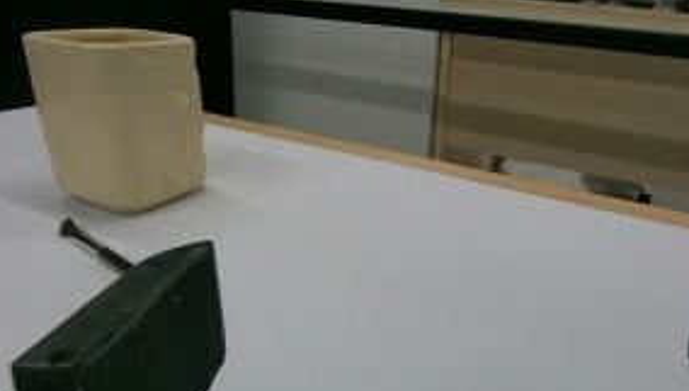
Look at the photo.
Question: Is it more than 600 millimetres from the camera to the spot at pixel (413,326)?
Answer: no

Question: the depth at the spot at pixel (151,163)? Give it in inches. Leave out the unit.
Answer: 14.4

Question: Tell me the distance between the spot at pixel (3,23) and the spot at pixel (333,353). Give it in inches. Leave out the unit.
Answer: 52.7

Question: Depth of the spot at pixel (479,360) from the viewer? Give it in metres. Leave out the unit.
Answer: 0.228

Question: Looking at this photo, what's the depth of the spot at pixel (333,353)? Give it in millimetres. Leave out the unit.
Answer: 235

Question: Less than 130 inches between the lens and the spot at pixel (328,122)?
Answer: yes

